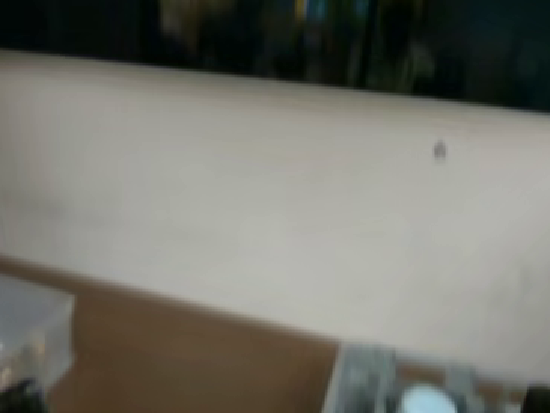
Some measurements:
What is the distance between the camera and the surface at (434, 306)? Maybe 0.745m.
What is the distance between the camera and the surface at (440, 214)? Maybe 0.703m.
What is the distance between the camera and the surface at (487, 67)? Maybe 0.648m.
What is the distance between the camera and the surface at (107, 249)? Maybe 0.903m.
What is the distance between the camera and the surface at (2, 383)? Maybe 0.551m.
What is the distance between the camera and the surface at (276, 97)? Maybe 0.729m.
